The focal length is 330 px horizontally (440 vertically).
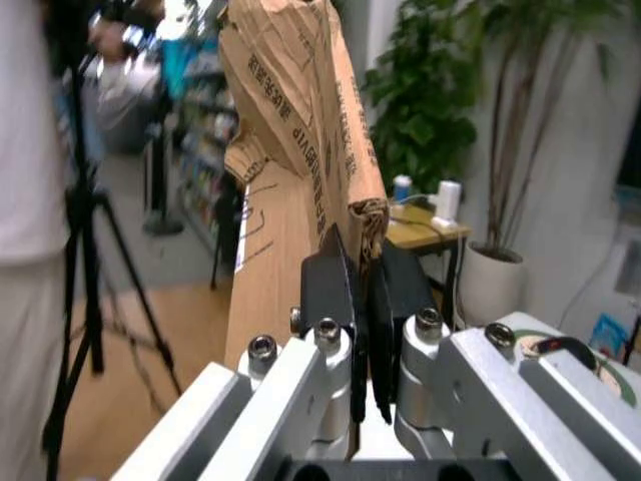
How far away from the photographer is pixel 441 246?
4.925 feet

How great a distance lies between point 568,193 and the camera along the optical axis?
6.979 feet

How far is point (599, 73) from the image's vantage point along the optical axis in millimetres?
1946

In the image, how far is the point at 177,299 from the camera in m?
2.413

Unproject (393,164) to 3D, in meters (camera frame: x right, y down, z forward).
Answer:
(0.592, -0.459, 2.540)

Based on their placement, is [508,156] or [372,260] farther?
[508,156]

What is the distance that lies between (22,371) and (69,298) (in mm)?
162

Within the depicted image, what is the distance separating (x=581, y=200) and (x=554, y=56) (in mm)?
711

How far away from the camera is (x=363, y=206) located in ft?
0.377

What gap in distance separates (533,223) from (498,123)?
616mm

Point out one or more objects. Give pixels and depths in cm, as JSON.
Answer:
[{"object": "bag", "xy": [290, 150], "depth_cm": 19.3}]

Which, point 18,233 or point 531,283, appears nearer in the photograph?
point 18,233

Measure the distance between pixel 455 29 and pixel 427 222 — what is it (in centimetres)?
130.5

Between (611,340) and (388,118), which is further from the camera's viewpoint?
(388,118)

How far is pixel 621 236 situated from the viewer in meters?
1.907

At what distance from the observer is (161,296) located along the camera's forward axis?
7.953ft

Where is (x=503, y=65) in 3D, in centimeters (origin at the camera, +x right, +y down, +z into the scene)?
(122.1, -87.4, 211.5)

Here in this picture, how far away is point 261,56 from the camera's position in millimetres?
190
